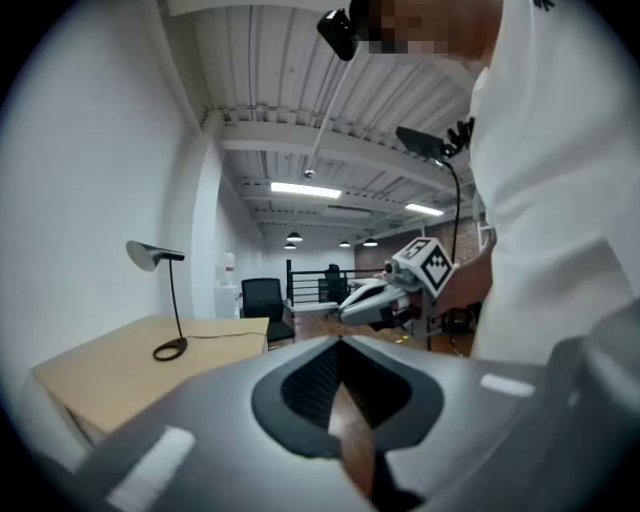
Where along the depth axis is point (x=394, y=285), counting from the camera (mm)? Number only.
254
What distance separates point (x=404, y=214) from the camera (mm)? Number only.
4358
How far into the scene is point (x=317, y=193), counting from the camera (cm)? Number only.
247.1
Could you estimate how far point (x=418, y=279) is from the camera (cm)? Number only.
23.1
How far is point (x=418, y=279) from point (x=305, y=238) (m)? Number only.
4.392
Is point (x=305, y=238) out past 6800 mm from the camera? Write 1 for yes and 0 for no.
0
